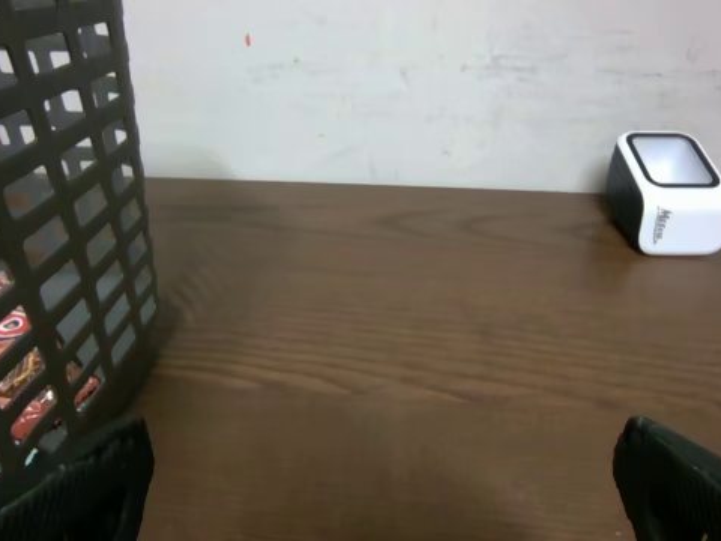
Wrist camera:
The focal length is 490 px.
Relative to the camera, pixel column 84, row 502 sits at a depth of 7.9 cm.
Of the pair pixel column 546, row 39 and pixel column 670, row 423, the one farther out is pixel column 546, row 39.
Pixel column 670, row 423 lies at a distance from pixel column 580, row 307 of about 12.0 cm.
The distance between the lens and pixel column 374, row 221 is 52.9 cm.
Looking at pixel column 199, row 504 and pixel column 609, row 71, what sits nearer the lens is pixel column 199, row 504.
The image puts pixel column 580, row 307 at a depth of 39.5 cm.
